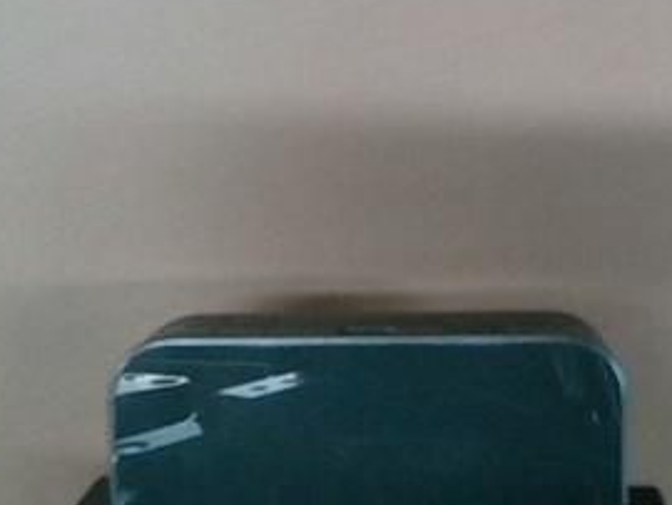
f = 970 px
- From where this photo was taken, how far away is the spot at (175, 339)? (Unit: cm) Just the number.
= 13.9
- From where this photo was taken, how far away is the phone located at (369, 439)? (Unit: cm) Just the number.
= 13.6
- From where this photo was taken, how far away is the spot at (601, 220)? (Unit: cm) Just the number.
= 18.0
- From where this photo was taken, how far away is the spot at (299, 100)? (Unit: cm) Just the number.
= 17.6
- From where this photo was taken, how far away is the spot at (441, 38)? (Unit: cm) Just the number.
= 17.3
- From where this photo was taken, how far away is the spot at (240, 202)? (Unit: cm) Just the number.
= 18.1
